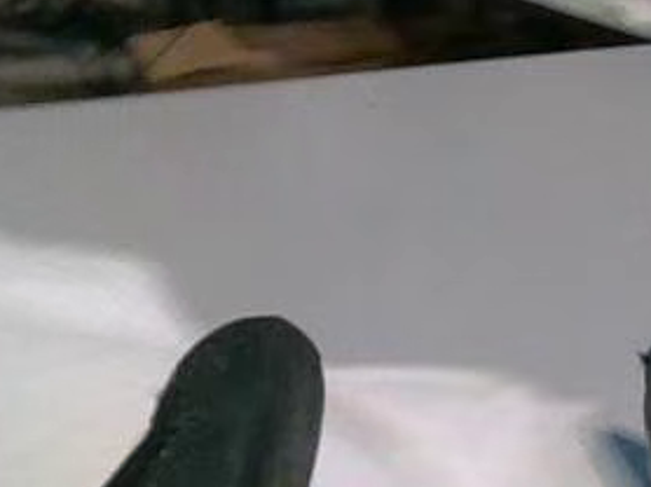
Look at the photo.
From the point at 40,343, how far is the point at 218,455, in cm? about 12.3 cm
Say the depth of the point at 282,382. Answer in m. about 0.085 m
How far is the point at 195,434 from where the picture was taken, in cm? about 7.4 cm
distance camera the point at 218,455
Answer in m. about 0.071 m
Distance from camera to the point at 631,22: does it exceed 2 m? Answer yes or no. no
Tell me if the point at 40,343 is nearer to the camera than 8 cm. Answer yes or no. no
